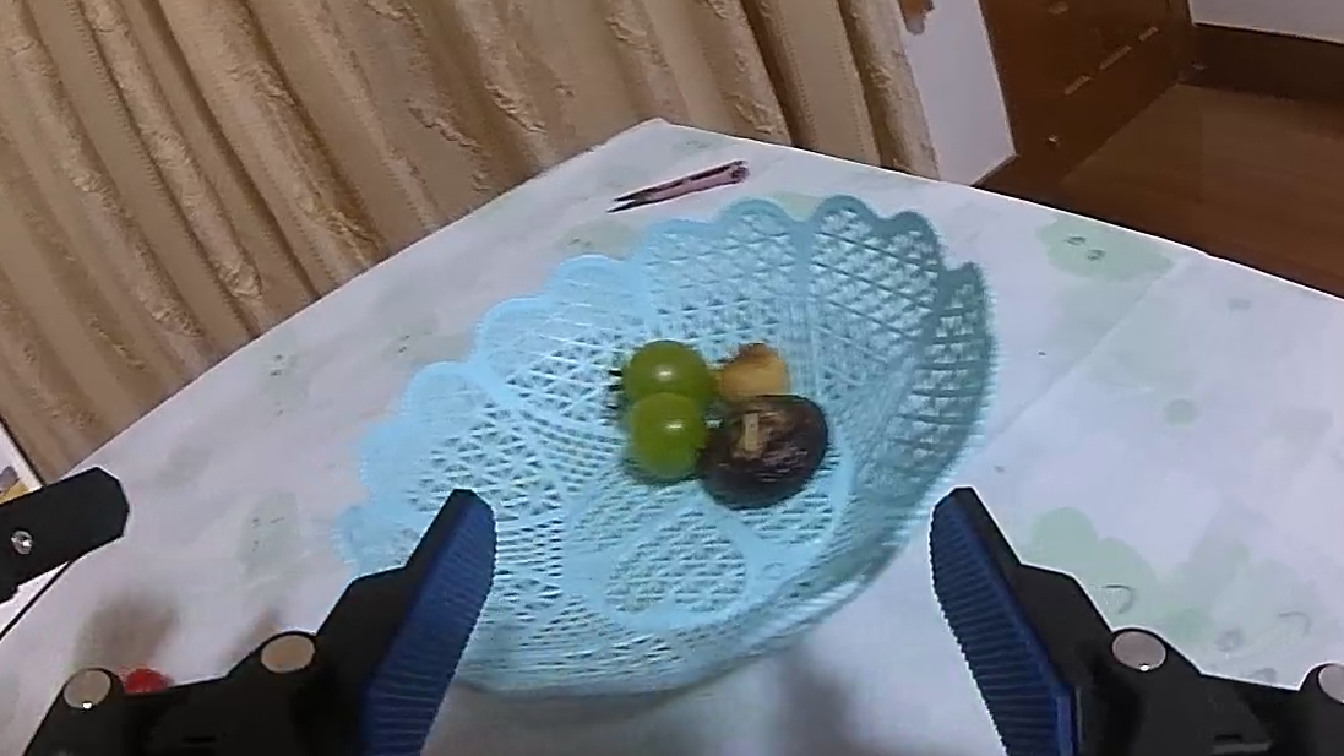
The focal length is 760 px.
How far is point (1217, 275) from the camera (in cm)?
23.9
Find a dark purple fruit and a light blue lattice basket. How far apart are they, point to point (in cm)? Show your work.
Dark purple fruit: pixel (765, 449), depth ≈ 22.6 cm
Light blue lattice basket: pixel (629, 587), depth ≈ 22.6 cm
Difference across the image ≈ 6.2 cm
Depth difference = 22.6 - 22.6 = 0.0 cm
Distance = √(difference across the image² + depth difference²) = √(6.2² + 0.0²) = 6.2 cm
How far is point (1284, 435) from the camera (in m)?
0.173
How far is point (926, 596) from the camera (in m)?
0.188
